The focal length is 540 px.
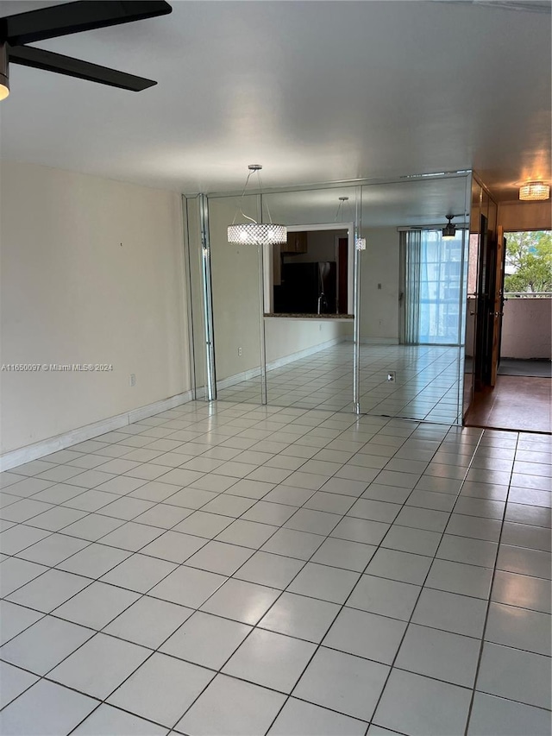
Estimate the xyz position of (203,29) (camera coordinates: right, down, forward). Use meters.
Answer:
(-0.24, -1.15, 1.82)

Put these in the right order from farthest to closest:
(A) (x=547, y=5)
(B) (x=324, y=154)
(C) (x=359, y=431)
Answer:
(C) (x=359, y=431)
(B) (x=324, y=154)
(A) (x=547, y=5)

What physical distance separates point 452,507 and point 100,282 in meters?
3.34

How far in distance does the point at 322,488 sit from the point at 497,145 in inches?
102

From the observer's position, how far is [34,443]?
13.4ft

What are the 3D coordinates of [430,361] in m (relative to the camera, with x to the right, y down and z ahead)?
(1.62, -0.06, 5.59)

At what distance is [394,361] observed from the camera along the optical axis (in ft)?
19.1

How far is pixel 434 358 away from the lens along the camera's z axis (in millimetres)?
5473

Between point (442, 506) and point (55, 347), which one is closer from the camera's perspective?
point (442, 506)

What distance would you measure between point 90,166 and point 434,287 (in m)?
3.41

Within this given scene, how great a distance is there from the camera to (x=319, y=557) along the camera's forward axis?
262 centimetres

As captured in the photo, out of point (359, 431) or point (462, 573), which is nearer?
point (462, 573)

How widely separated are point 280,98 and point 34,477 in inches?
115

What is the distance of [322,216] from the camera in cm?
519

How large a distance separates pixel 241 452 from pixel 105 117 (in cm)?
248

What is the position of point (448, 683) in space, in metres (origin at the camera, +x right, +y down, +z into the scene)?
(0.58, 1.07, 1.81)

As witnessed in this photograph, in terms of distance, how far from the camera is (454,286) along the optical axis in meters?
5.03

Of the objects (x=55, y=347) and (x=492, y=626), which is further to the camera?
(x=55, y=347)

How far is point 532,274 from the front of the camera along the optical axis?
877cm

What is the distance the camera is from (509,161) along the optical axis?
166 inches

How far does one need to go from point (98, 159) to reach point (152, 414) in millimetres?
2472

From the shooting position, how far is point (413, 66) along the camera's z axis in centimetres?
216

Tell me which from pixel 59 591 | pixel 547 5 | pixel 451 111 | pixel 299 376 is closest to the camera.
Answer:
pixel 547 5
